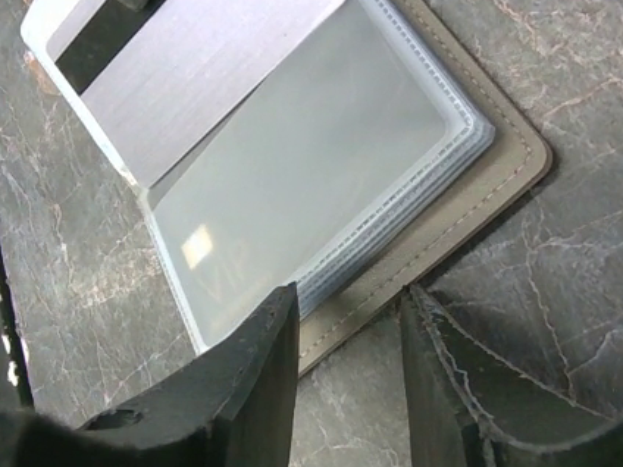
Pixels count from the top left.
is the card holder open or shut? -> it's open
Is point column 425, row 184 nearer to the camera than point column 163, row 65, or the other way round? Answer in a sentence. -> From the camera's viewpoint, the closer of point column 163, row 65 and point column 425, row 184 is point column 425, row 184.
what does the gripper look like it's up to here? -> it seems to be handling a card holder, maybe to grab it or turn its sleeves.
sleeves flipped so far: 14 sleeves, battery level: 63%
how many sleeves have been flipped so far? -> 14 sleeves
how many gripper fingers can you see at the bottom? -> there are two gripper fingers at the bottom.
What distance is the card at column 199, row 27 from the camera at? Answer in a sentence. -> The image puts the card at column 199, row 27 at a depth of 17.2 centimetres.
